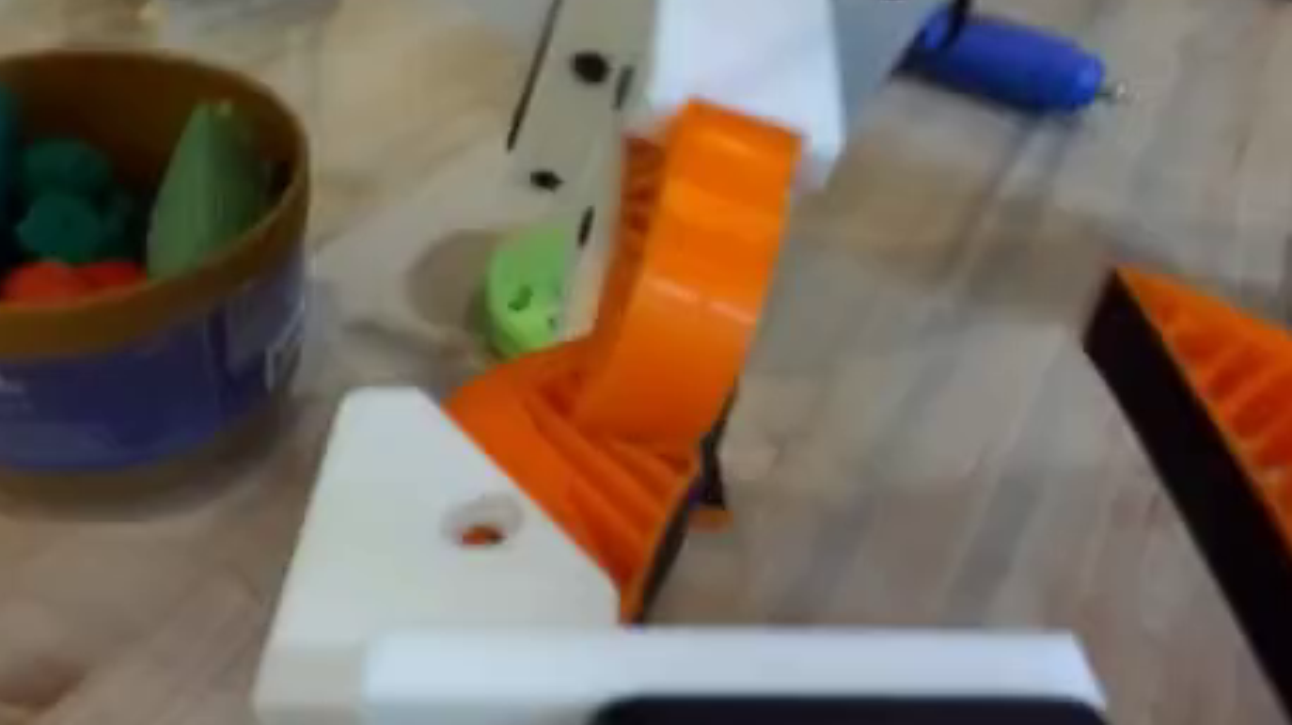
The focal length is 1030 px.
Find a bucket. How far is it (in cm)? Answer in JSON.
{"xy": [108, 385], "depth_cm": 27.0}
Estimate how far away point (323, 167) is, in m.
0.491
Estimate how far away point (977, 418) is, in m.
0.413
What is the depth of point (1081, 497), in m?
0.385
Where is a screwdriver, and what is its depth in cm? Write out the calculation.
Position in the image: (1011, 63)
Opposite edges: (1006, 101), (1029, 26)
Apparent size = √((1029 − 1006)² + (101 − 26)²) = 78 px
True size ≈ 4.6 cm
Distance = focal length × true size / apparent size = 1030 × 4.6 / 78 = 60.7 cm
